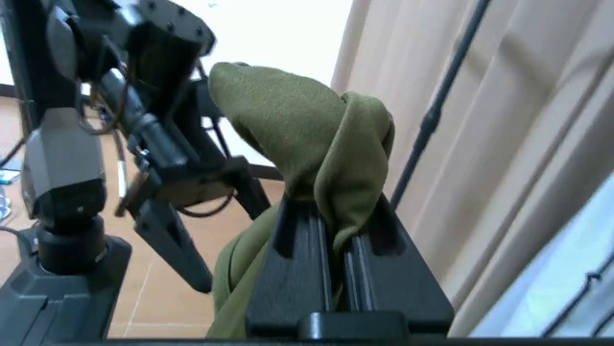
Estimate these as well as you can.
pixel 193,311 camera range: 1037 mm
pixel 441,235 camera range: 698 mm
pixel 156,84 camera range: 267 mm
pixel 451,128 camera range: 753 mm
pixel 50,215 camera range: 407 mm
